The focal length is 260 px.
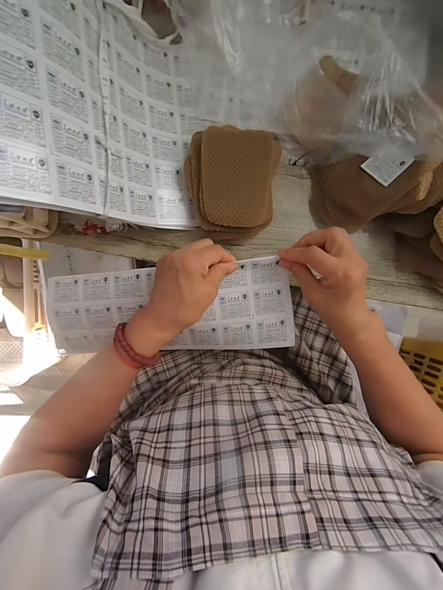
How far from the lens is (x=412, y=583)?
159 mm

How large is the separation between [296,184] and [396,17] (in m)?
0.294

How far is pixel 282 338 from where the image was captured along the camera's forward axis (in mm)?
343

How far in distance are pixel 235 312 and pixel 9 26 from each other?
0.329 meters

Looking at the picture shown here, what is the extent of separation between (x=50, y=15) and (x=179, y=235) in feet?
0.795

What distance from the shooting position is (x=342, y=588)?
0.152 meters

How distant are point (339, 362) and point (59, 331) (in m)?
0.424

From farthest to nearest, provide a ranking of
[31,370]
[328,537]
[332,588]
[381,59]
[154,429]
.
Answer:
[31,370] → [381,59] → [154,429] → [328,537] → [332,588]

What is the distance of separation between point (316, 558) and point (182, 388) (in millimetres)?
207

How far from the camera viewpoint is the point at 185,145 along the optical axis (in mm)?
377

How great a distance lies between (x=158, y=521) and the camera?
0.159 meters

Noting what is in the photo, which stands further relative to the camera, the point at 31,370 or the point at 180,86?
the point at 31,370

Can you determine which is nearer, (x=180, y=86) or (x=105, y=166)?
(x=105, y=166)

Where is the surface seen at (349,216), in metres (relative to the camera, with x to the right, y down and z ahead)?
(0.178, -0.110, 0.361)

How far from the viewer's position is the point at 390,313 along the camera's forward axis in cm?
91.9

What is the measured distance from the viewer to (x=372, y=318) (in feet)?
0.997

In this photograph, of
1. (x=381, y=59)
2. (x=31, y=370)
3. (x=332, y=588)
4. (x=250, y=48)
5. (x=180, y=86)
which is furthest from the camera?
(x=31, y=370)

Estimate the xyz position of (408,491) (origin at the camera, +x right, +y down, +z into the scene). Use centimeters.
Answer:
(15.8, 16.6, 21.9)

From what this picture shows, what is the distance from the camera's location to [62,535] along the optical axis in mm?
156

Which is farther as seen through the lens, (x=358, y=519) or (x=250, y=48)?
(x=250, y=48)

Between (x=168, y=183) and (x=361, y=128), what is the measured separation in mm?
243

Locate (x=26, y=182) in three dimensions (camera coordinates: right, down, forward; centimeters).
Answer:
(-16.5, -9.5, 22.0)

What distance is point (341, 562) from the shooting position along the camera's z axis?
0.540 feet
